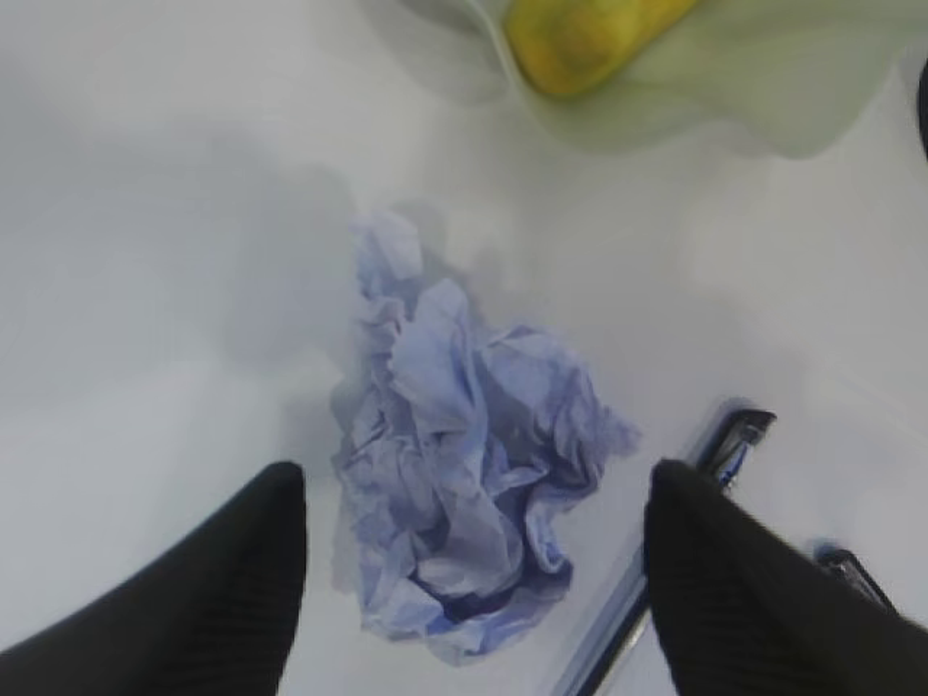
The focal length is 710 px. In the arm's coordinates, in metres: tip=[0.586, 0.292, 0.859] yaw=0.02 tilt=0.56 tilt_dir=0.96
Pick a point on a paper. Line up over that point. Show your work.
Paper: at (471, 495)
Going straight down, the gripper lands at: (378, 462)
Error right in the picture ≈ 0.010 m
Error up in the picture ≈ -0.002 m
Picture right, in the arm's axes = (cos(yaw), sin(yaw)) = (cos(0.02), sin(0.02)) = (1.000, 0.020)
Picture up, in the arm's axes = (-sin(yaw), cos(yaw)) = (-0.020, 1.000)
Move = error right × picture right + error up × picture up = 0.010 × (1.000, 0.020) + (-0.002) × (-0.020, 1.000) = (0.010, -0.002) m
New position = tip + move = (0.586, 0.292) + (0.010, -0.002) = (0.596, 0.290) m
Length of the move = √(0.010² + (-0.002)²) = 0.010 m
Lined up before the move (within 0.02 m)? 0.010 < 0.02, so yes
